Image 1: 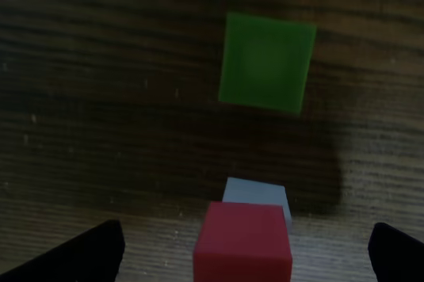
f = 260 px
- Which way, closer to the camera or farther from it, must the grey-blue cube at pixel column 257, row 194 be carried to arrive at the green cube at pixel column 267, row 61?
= closer
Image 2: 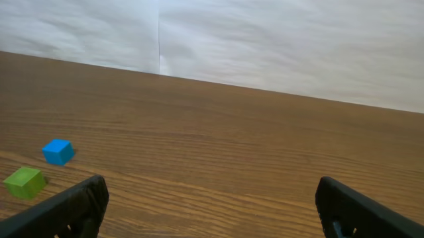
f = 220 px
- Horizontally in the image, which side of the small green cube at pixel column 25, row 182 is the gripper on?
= right
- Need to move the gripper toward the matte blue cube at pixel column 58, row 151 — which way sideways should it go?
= left
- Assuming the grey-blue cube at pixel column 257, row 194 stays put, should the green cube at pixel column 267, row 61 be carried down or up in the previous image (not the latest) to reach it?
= down
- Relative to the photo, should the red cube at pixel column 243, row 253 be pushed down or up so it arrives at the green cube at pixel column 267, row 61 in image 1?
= up
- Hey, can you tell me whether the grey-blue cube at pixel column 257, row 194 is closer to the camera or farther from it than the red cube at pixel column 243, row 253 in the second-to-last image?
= farther
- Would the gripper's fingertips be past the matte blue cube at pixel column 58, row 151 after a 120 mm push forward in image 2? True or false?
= False
